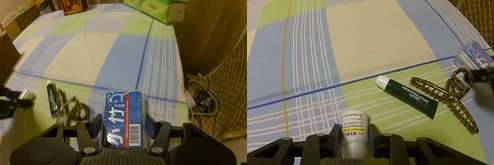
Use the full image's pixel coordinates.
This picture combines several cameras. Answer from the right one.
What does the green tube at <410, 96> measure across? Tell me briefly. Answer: Something like 1.9 cm.
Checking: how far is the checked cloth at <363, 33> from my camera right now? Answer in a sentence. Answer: That's 25.0 cm.
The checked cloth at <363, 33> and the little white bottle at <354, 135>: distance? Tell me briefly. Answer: About 17.4 cm, straight-line.
